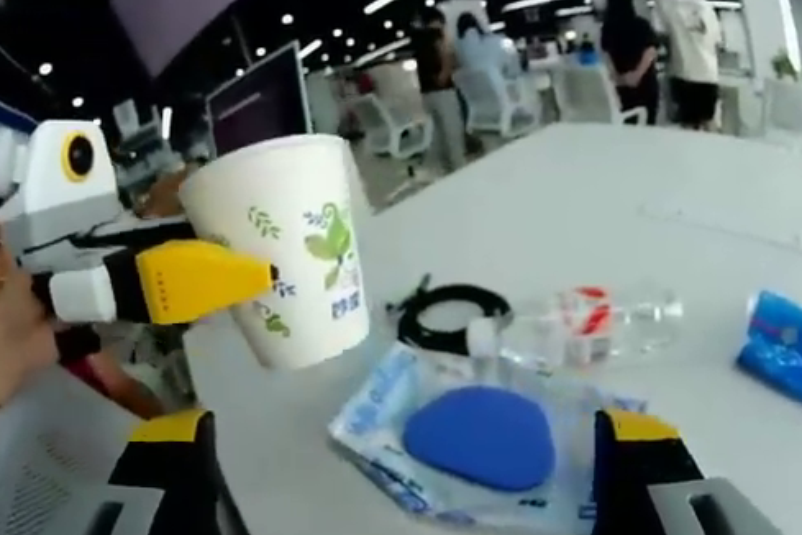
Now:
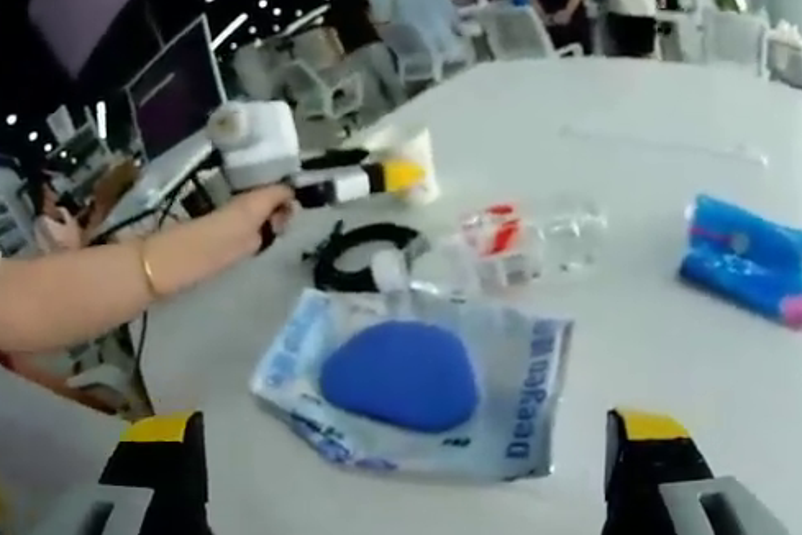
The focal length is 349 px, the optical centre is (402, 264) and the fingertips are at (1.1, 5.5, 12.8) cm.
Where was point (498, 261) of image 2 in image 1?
[587, 340]
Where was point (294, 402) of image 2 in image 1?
[376, 452]
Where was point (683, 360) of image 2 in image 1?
[731, 439]
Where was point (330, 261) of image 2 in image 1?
[414, 316]
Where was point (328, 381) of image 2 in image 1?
[412, 435]
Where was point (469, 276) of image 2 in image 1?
[557, 351]
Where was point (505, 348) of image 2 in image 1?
[584, 421]
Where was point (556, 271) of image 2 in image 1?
[635, 353]
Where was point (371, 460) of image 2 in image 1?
[452, 513]
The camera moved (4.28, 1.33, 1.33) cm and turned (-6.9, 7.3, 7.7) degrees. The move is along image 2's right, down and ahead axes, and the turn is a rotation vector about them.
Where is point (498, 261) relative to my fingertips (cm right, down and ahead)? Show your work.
Match in image 1: (587, 340)
Lens distortion: too large to triangulate
Depth by eye: about 22.5 cm
Right of the camera: about 6.4 cm
Down from the camera: about -0.2 cm
From the fingertips = (right, down, depth) - fingertips = (6.4, -0.2, 22.5) - (1.1, 5.5, 12.8) = (5.3, -5.7, 9.7) cm
Would closing now pinch that exact spot? no
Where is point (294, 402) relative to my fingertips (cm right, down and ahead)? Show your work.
Match in image 1: (376, 452)
Lens distortion: too large to triangulate
Depth by eye: about 21.8 cm
Right of the camera: about -7.4 cm
Down from the camera: about 9.5 cm
From the fingertips = (right, down, depth) - fingertips = (-7.4, 9.5, 21.8) - (1.1, 5.5, 12.8) = (-8.5, 4.0, 9.0) cm
Would closing now pinch that exact spot? no
